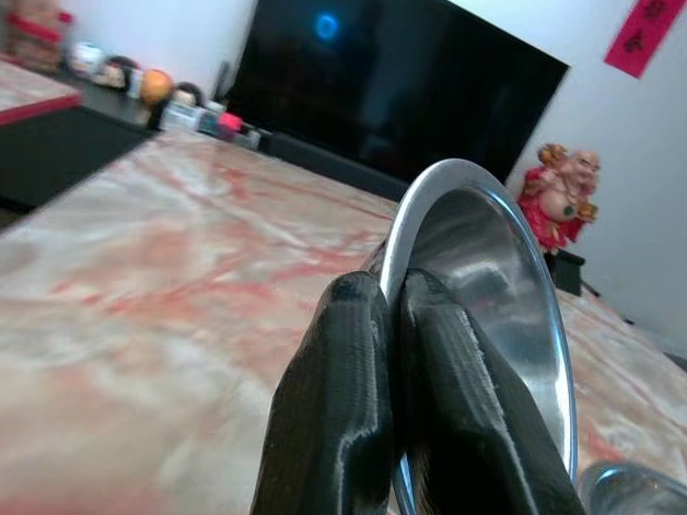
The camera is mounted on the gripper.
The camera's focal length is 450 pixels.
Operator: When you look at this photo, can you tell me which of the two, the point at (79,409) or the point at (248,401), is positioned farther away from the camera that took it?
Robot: The point at (248,401)
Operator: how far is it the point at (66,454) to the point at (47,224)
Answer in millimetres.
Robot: Approx. 241 mm
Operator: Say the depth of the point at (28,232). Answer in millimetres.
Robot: Approx. 364 mm
